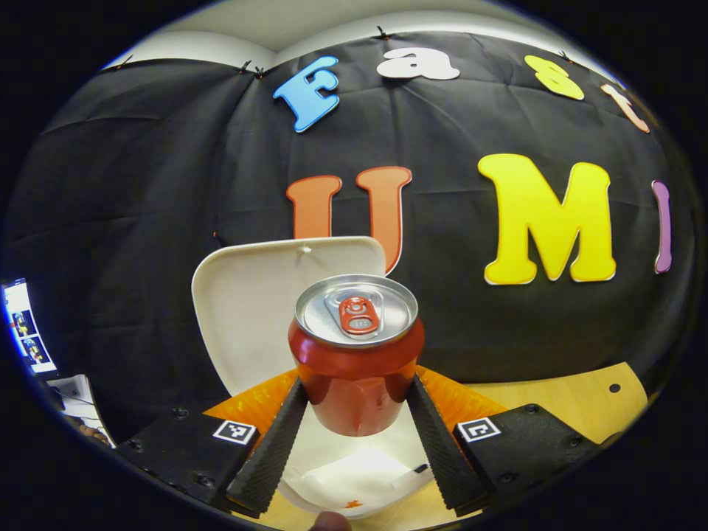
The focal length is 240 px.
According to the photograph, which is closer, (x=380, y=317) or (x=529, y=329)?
(x=380, y=317)

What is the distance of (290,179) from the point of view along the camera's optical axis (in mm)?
558

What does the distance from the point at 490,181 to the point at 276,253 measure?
43.3 cm

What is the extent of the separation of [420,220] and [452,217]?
0.065m

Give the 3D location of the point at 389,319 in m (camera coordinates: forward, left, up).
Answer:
(0.095, -0.015, -0.026)

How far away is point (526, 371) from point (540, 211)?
43.2 cm

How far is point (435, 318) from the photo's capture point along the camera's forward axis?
46.5cm

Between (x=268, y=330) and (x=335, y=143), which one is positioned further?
(x=335, y=143)

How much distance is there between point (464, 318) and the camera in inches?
17.40

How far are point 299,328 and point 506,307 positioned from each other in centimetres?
46.4

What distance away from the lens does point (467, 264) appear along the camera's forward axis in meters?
0.428

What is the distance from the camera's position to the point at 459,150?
40.0 centimetres

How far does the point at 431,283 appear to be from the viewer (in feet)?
1.511

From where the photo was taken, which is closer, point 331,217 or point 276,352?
point 276,352

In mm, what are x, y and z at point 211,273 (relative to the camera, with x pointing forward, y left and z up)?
(140, 97, -6)

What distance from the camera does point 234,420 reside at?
0.073 metres

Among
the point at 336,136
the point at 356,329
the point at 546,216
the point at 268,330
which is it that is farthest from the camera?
the point at 336,136

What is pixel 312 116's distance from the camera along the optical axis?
52.4cm

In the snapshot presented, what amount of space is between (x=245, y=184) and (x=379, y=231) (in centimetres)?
40.5

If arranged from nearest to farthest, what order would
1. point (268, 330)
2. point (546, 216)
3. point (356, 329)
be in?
point (356, 329) < point (268, 330) < point (546, 216)

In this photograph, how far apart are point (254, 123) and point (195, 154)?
21.7 centimetres

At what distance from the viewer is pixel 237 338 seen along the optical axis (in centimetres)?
16.0

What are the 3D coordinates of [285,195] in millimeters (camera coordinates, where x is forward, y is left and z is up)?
(560, 174, 202)
